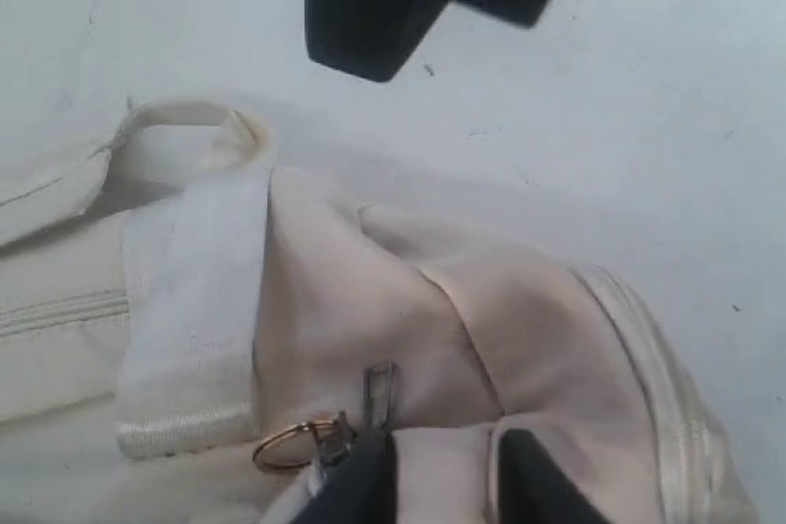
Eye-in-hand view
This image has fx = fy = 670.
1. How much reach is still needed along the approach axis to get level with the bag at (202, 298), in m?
0.125m.
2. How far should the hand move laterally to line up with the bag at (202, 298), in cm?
Left 8.5cm.
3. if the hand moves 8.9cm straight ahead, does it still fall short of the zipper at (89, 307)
Yes.
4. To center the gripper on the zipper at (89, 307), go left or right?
Left.
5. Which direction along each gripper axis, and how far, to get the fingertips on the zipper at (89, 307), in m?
Left 0.141m / down 0.027m / forward 0.153m.
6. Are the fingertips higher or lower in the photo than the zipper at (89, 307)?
Lower.
